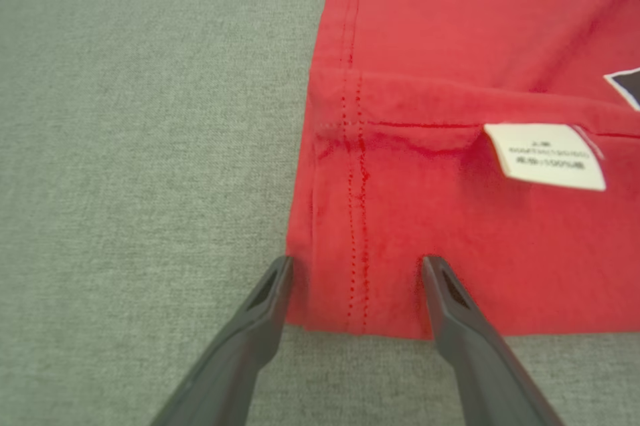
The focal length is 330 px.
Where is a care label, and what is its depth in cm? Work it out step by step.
Location: (547, 155)
Endpoints: (494, 147), (597, 159)
Apparent span = √((597 - 494)² + (159 - 147)²) = 104 px
Real span ≈ 2.6 cm
Depth = focal length · real span / apparent span = 330 · 2.6 / 104 = 8.2 cm
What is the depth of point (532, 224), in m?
0.108
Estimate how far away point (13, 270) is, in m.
0.111
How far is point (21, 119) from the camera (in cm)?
14.2
